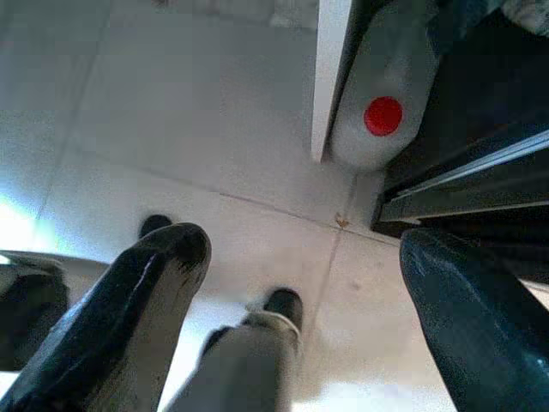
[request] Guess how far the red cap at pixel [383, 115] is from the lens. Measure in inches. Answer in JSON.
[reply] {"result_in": 18.7}
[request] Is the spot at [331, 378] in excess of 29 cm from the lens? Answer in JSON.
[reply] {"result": true}
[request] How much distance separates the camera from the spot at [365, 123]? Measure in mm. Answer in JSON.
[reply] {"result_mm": 476}
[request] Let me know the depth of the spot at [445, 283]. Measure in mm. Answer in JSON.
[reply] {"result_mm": 77}
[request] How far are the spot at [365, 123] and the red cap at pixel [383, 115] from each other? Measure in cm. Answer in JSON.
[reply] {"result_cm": 2.5}
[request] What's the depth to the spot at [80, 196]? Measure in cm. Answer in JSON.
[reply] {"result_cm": 68.9}
